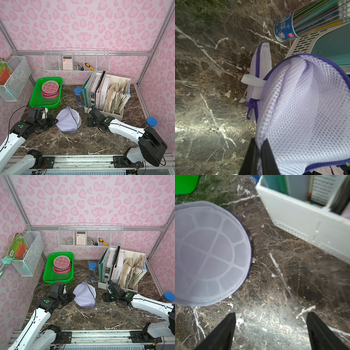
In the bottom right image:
Where is the file box near [327, 238] relative to my fingertips, in my own frame (centimetres)? Leave out the unit. Count right and down and forward as positive. 7.2, -5.8, 6.2
